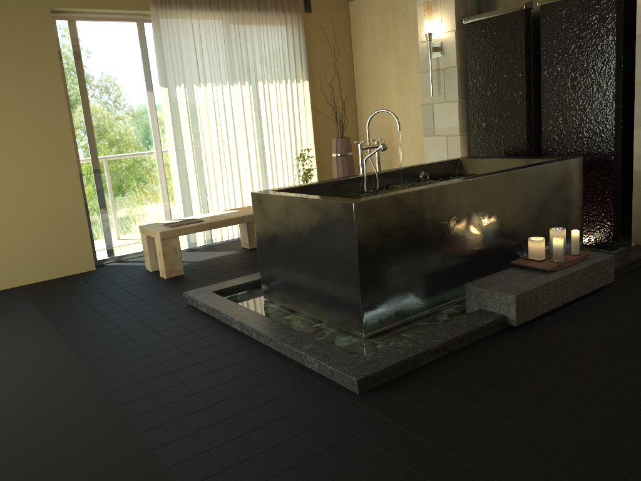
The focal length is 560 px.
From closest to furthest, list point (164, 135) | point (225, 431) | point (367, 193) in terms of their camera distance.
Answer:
1. point (225, 431)
2. point (367, 193)
3. point (164, 135)

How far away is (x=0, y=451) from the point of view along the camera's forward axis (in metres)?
2.20

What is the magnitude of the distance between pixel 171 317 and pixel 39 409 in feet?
3.84

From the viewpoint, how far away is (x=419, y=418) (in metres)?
2.17

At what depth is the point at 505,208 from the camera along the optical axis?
351cm

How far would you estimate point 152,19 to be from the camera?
17.0 feet

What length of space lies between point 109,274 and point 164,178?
46.5 inches

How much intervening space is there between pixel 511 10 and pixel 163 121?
3382 millimetres

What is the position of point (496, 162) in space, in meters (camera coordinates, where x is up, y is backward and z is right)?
(0.55, -4.37, 1.38)

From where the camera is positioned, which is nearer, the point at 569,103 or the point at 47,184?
the point at 569,103

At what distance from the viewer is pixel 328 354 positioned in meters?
2.64

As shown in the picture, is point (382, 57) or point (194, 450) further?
point (382, 57)

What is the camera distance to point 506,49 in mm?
4621

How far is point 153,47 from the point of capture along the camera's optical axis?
5.46 m

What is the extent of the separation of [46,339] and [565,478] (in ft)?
9.78

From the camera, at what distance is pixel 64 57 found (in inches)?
196

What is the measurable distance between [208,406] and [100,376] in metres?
0.75

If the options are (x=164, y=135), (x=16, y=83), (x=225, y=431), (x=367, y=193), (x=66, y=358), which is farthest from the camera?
(x=164, y=135)

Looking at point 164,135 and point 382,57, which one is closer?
point 164,135

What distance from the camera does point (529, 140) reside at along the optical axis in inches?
183

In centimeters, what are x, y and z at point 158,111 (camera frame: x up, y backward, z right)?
(120, -556, -162)

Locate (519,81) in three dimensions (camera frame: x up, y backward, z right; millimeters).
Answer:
(1246, -4585, 1642)

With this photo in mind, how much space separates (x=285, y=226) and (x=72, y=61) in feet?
9.93
